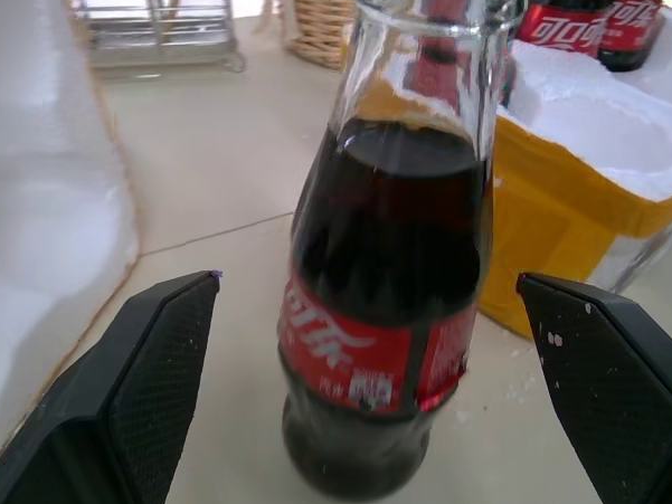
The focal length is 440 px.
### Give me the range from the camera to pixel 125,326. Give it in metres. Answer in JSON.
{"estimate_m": 0.070}

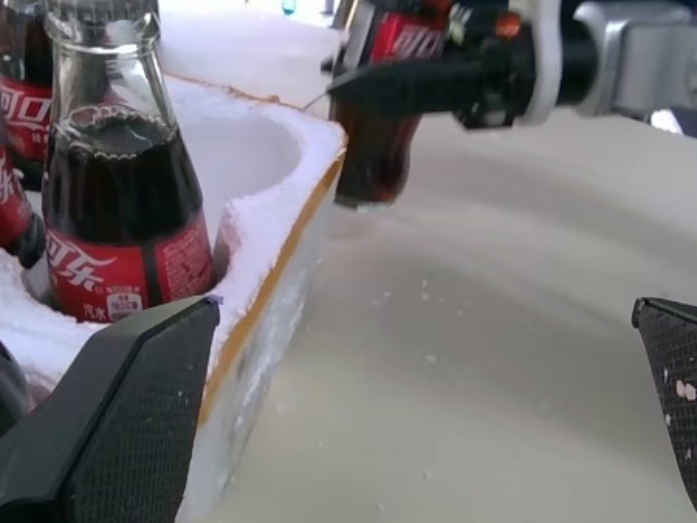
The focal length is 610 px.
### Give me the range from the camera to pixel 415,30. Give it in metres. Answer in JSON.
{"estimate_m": 0.318}

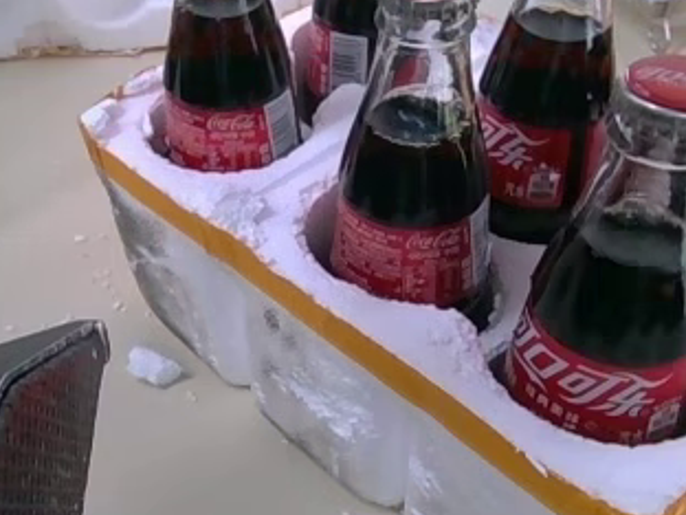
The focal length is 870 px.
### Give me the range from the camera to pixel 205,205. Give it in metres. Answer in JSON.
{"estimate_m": 0.289}

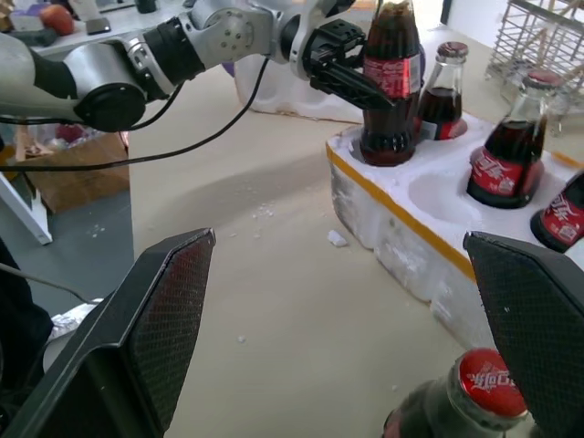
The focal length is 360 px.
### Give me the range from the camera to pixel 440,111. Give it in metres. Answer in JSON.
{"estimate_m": 0.364}

